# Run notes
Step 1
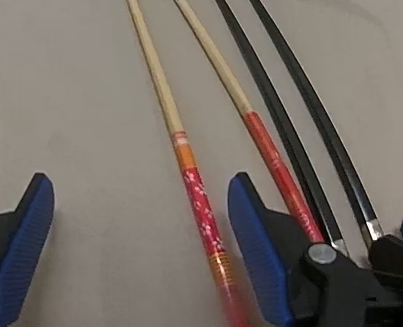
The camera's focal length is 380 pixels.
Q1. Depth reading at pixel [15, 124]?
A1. Around 15.1 cm.

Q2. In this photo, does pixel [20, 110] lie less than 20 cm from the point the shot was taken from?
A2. yep

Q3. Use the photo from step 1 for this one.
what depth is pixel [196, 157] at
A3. 15.7 cm, roughly.

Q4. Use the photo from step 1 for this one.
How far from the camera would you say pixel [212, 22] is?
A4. 21.0 cm, roughly.

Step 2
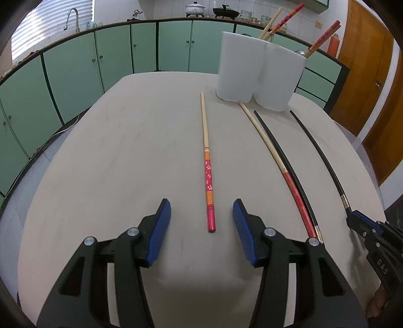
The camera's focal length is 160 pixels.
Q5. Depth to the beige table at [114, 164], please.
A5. I'd estimate 14.8 cm.

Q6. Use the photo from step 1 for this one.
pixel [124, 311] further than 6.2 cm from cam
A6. yep

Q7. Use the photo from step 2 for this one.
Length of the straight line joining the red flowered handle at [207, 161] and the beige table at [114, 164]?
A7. About 10.1 cm, straight-line.

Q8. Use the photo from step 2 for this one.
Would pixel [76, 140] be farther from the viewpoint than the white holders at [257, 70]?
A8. nope

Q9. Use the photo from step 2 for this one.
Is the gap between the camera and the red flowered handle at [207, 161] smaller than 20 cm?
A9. yep

